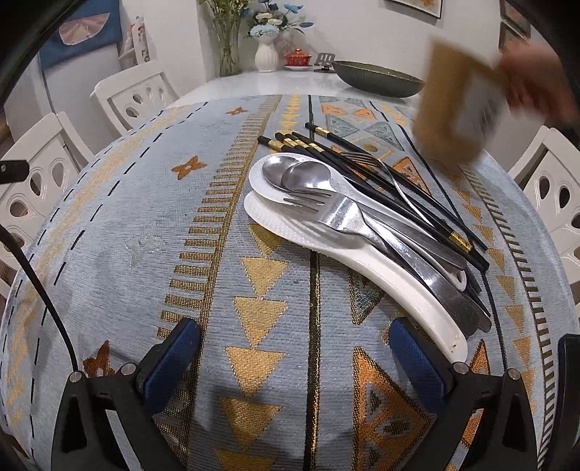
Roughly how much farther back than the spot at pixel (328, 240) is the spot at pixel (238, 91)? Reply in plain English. The gap is 0.33 meters.
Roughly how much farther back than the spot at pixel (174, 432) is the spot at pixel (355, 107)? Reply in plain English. The gap is 0.26 meters.
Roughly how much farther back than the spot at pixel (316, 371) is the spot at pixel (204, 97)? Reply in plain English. The gap is 0.35 meters.
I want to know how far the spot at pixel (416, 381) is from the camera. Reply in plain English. It's 0.07 meters away.
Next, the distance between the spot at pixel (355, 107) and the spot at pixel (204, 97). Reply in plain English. Close to 0.39 meters.
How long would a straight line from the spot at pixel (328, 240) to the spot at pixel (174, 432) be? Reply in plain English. My estimate is 0.13 meters.
